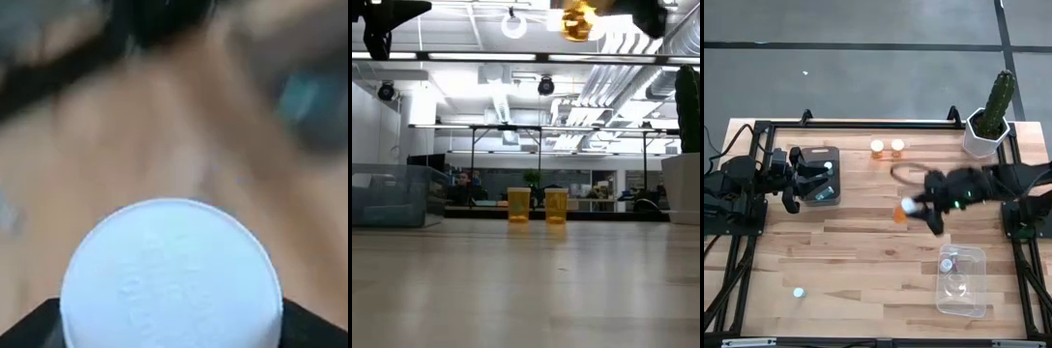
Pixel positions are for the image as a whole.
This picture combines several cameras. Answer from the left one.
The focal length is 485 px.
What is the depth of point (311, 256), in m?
0.371
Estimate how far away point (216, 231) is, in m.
0.099
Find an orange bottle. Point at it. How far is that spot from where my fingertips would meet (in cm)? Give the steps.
Where the fingertips would meet: at (175, 317), depth ≈ 10.9 cm
Orange bottle: at (172, 310), depth ≈ 9.5 cm
Ahead = object depth - fingertip depth = 9.5 - 10.9 = -1.4 cm
Right of the fingertips ≈ -0.2 cm
Down from the fingertips ≈ -0.4 cm
Straight-line distance = √(ahead² + right² + down²) = √((-1.4)² + (-0.2)² + (-0.4)²) = 1.5 cm
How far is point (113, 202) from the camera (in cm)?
48.3
